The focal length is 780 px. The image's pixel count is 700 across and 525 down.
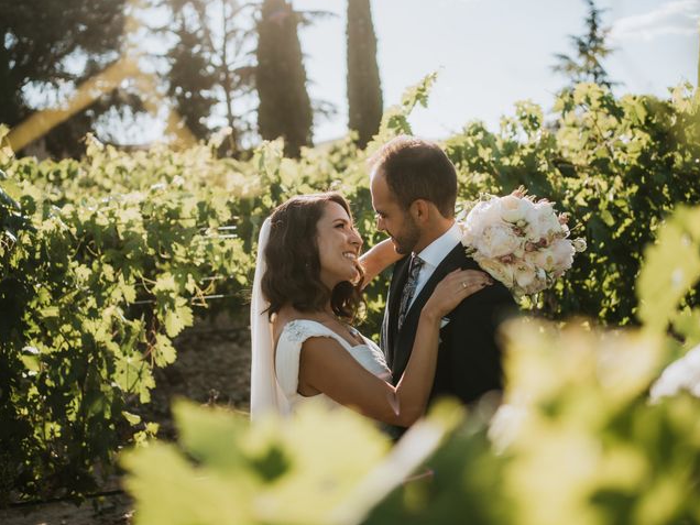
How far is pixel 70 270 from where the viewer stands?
201 inches

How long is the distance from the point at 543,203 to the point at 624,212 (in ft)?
11.3

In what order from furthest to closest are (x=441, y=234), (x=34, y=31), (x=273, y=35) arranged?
(x=34, y=31) → (x=273, y=35) → (x=441, y=234)

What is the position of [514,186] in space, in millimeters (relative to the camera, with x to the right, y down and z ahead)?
(1271, -587, 6036)

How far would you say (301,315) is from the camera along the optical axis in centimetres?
362

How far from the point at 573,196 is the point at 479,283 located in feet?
11.3

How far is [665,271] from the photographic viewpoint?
56 cm

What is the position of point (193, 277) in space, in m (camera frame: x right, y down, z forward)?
(-1.16, 0.11, 5.76)

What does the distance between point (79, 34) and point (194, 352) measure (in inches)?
1035

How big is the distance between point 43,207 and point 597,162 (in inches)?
163

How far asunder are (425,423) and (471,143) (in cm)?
600

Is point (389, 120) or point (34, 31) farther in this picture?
point (34, 31)

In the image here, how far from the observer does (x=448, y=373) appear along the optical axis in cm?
318

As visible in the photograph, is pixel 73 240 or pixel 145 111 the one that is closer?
pixel 73 240

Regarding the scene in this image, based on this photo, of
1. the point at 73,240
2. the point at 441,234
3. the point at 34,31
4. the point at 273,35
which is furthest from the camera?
the point at 34,31

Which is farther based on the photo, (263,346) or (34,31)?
(34,31)

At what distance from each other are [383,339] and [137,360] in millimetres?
2426

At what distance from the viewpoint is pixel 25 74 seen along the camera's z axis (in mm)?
32474

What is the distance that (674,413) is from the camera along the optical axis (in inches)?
16.2

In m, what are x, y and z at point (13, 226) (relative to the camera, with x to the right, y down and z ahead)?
(-1.70, -0.18, 3.94)

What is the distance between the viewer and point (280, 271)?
3686 mm

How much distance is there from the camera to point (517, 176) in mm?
6086

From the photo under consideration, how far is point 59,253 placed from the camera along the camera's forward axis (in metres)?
4.97
